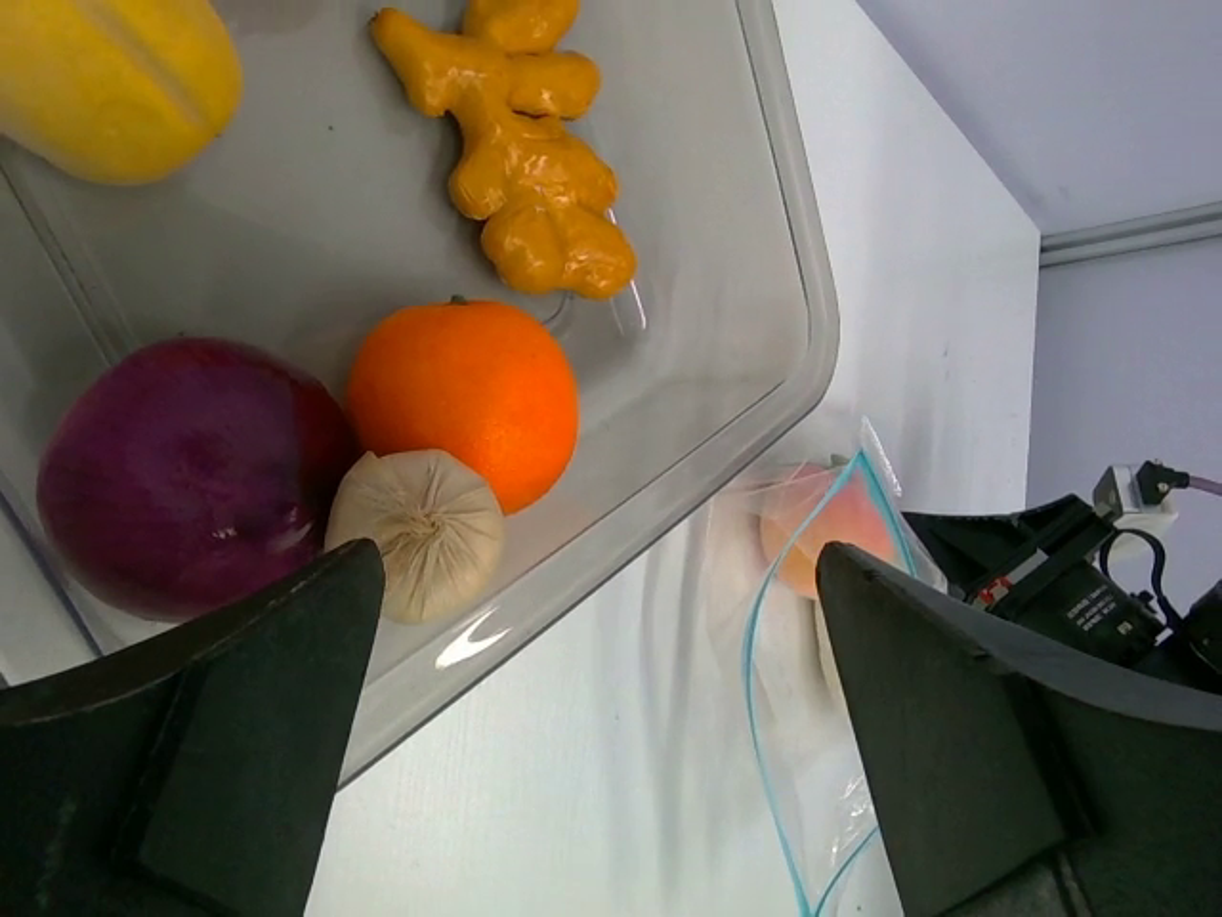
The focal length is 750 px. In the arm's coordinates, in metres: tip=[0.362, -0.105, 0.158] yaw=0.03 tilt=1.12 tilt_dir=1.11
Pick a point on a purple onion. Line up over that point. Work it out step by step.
Purple onion: pixel (188, 476)
Where the gripper would land: (441, 547)
Gap right in the picture ≈ -0.053 m
Gap up in the picture ≈ 0.018 m
Picture right, in the arm's axes = (cos(yaw), sin(yaw)) = (cos(0.03), sin(0.03)) = (1.000, 0.030)
Picture up, in the arm's axes = (-sin(yaw), cos(yaw)) = (-0.030, 1.000)
Move = gap right × picture right + gap up × picture up = -0.053 × (1.000, 0.030) + 0.018 × (-0.030, 1.000) = (-0.054, 0.016) m
New position = tip + move = (0.362, -0.105) + (-0.054, 0.016) = (0.308, -0.089) m
Length of the move = √((-0.054)² + 0.016²) = 0.056 m
Lined up before moving (within 0.02 m)? 0.056 ≥ 0.02, so no
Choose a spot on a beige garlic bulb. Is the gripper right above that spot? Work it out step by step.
Beige garlic bulb: pixel (430, 514)
Where the gripper would land: (441, 547)
Gap right in the picture ≈ -0.003 m
Gap up in the picture ≈ 0.009 m
Picture right, in the arm's axes = (cos(yaw), sin(yaw)) = (cos(0.03), sin(0.03)) = (1.000, 0.030)
Picture up, in the arm's axes = (-sin(yaw), cos(yaw)) = (-0.030, 1.000)
Move = gap right × picture right + gap up × picture up = -0.003 × (1.000, 0.030) + 0.009 × (-0.030, 1.000) = (-0.003, 0.009) m
New position = tip + move = (0.362, -0.105) + (-0.003, 0.009) = (0.359, -0.096) m
Length of the move = √((-0.003)² + 0.009²) = 0.009 m
Lined up (within 0.02 m)? 0.009 < 0.02, so yes
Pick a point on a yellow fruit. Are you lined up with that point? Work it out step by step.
Yellow fruit: pixel (117, 86)
Where the gripper would land: (441, 547)
Gap right in the picture ≈ -0.071 m
Gap up in the picture ≈ 0.108 m
Picture right, in the arm's axes = (cos(yaw), sin(yaw)) = (cos(0.03), sin(0.03)) = (1.000, 0.030)
Picture up, in the arm's axes = (-sin(yaw), cos(yaw)) = (-0.030, 1.000)
Move = gap right × picture right + gap up × picture up = -0.071 × (1.000, 0.030) + 0.108 × (-0.030, 1.000) = (-0.074, 0.106) m
New position = tip + move = (0.362, -0.105) + (-0.074, 0.106) = (0.288, 0.001) m
Length of the move = √((-0.074)² + 0.106²) = 0.129 m
Lined up (within 0.02 m)? 0.129 ≥ 0.02, so no
